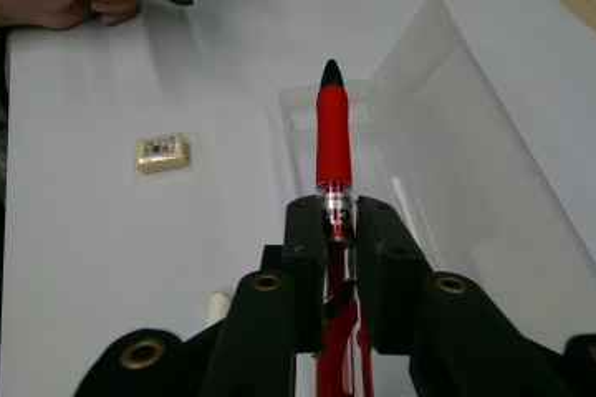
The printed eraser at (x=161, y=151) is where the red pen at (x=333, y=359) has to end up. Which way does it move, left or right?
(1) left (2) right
1

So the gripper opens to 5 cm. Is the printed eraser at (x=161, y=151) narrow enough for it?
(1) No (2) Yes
2

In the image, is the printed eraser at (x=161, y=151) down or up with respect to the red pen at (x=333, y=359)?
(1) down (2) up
2

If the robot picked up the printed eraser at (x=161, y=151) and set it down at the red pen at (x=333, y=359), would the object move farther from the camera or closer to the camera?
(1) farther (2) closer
2

